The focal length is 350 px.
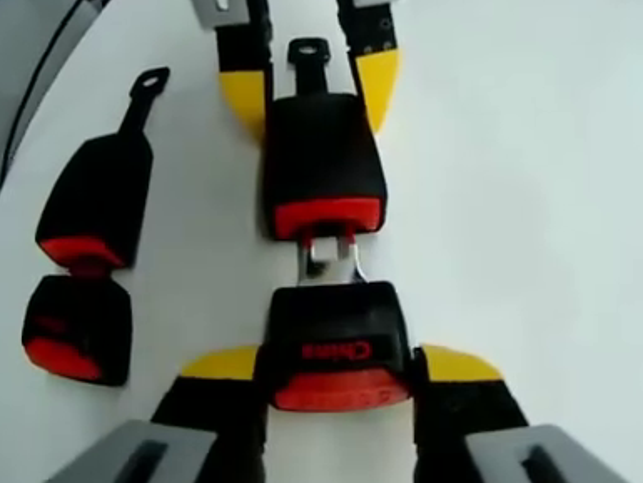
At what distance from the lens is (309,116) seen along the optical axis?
0.513 ft

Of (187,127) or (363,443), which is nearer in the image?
(363,443)

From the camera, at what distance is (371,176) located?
0.14m

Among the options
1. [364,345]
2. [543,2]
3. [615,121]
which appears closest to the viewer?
[364,345]

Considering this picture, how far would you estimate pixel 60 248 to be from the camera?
0.13 metres

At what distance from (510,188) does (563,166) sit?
0.157 ft

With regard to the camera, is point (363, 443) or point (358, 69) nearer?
point (363, 443)

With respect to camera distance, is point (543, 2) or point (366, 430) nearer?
point (366, 430)

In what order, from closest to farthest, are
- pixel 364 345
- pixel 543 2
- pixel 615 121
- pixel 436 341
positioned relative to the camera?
pixel 364 345 < pixel 436 341 < pixel 615 121 < pixel 543 2

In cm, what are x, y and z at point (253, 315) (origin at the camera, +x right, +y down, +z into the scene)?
(-2.9, 3.1, 14.6)

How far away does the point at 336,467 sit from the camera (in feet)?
0.39

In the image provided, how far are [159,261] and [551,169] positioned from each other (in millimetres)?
218

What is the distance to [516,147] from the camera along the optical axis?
0.18 m

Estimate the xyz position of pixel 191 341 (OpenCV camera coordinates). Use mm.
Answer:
(-55, 44, 141)

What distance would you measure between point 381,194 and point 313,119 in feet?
0.17

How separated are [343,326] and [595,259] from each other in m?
0.14

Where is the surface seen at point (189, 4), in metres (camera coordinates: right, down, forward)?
(-0.130, -0.224, 0.268)

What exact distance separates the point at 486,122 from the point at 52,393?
0.930 ft

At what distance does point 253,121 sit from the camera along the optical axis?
0.526ft

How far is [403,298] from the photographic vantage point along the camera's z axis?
14.7 centimetres

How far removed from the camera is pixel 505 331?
138 millimetres

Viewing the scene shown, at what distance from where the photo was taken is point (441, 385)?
0.08 meters

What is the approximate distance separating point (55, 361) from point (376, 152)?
0.17m
